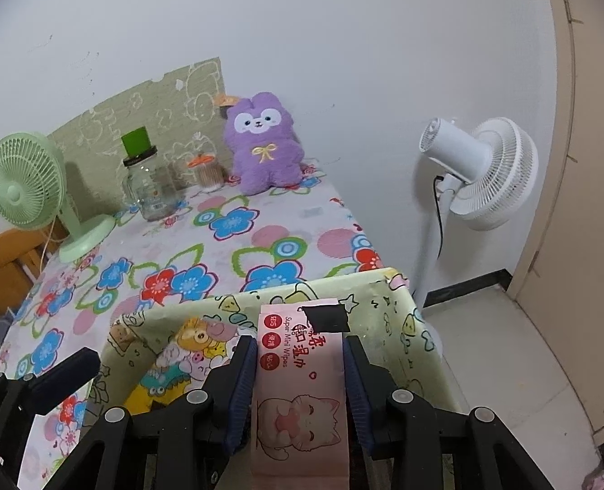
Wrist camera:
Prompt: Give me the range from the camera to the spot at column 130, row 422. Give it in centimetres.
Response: Its depth is about 5.8 cm.

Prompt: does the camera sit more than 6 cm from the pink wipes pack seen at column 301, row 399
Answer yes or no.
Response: Yes.

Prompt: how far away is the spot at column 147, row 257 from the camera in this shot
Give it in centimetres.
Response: Roughly 40.3 cm from the viewpoint.

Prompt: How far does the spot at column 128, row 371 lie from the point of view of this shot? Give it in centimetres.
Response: About 14.7 cm from the camera.

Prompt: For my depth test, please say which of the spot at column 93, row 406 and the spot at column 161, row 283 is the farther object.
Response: The spot at column 161, row 283 is deeper.

